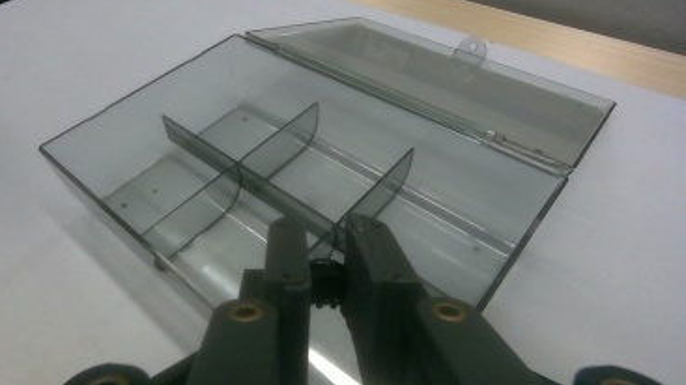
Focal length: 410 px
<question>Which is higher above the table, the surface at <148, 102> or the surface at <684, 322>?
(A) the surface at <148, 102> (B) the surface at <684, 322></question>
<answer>(A)</answer>
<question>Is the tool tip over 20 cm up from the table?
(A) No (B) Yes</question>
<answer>(A)</answer>
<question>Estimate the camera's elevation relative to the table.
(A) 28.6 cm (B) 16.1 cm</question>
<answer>(B)</answer>
